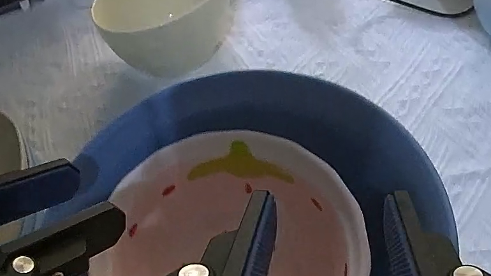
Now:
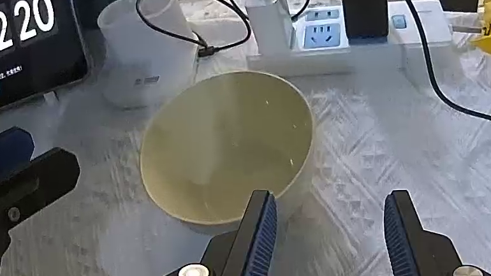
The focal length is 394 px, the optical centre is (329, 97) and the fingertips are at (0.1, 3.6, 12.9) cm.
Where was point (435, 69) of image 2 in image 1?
out of view
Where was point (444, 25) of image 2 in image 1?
out of view
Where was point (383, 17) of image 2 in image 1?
out of view
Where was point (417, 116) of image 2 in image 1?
out of view
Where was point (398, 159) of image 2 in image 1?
[302, 26]
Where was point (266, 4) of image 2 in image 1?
out of view
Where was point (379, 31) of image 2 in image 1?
out of view
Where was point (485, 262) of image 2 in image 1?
[371, 97]
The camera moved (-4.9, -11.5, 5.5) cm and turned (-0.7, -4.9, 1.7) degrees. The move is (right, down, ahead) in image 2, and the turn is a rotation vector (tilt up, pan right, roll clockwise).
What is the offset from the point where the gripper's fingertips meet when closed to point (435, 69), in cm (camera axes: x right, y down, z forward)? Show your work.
Match in image 1: out of view, so can't triangulate
Estimated depth ~ 34.4 cm
Right of the camera ~ 9.5 cm
Down from the camera ~ -2.5 cm
From the fingertips = (right, down, depth) - fingertips = (9.5, -2.5, 34.4) - (0.1, 3.6, 12.9) = (9.4, -6.1, 21.5) cm
Is that point where the fingertips would close? no
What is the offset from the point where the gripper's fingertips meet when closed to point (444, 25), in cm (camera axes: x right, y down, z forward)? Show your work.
Match in image 1: out of view, so can't triangulate
Estimated depth ~ 34.9 cm
Right of the camera ~ 10.6 cm
Down from the camera ~ -6.6 cm
From the fingertips = (right, down, depth) - fingertips = (10.6, -6.6, 34.9) - (0.1, 3.6, 12.9) = (10.5, -10.2, 22.0) cm
Is that point where the fingertips would close? no
